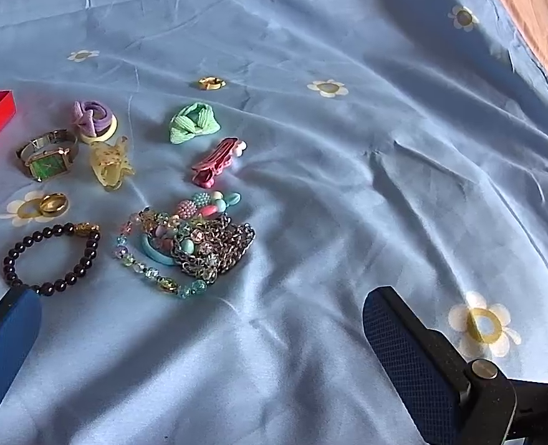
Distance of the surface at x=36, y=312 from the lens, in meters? 0.095 m
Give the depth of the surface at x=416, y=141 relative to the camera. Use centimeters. 32.2 cm
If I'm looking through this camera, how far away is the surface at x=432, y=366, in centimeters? 7.9 cm
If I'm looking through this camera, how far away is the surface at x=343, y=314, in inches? 7.9 in
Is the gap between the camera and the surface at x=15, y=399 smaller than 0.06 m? No
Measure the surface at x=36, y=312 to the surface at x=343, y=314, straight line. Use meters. 0.152 m
